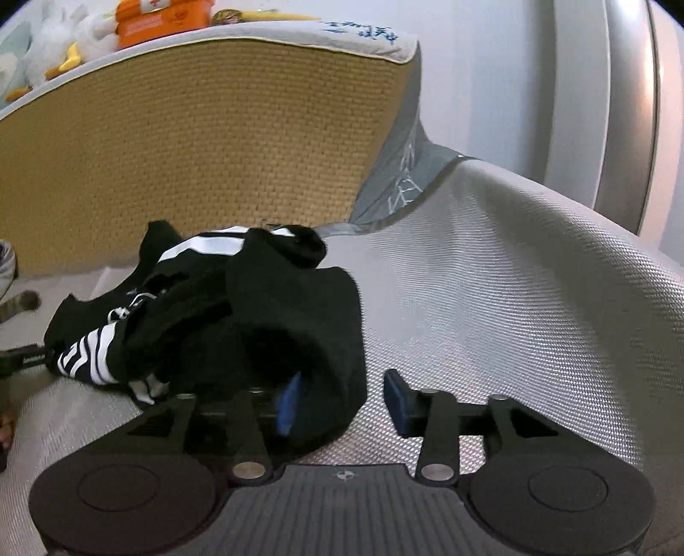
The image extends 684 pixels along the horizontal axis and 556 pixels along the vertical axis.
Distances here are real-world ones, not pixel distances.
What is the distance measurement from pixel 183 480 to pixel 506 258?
44.4 cm

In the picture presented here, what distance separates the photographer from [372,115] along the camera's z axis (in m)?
0.552

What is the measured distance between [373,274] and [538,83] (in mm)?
914

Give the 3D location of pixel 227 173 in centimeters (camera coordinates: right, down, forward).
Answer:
(-21.7, -23.5, 52.6)

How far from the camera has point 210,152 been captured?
49.8cm

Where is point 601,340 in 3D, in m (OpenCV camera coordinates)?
(0.276, 0.043, 0.255)

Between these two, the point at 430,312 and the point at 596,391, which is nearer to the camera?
the point at 596,391

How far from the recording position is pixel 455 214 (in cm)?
50.0

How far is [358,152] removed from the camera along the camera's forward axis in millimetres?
579

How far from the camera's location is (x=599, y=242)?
0.871ft

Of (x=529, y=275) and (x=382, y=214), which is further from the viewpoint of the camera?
(x=382, y=214)

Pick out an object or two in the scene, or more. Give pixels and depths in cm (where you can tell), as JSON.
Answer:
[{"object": "black garment", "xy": [257, 316]}, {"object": "woven mat", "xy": [492, 300], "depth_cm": 39.0}]

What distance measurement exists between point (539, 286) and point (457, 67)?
0.682m

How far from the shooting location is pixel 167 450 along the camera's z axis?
0.057 m

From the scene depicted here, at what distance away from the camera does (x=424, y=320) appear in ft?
1.326

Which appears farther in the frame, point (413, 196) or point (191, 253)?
point (413, 196)

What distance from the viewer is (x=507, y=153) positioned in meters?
0.812

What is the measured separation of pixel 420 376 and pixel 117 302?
432mm
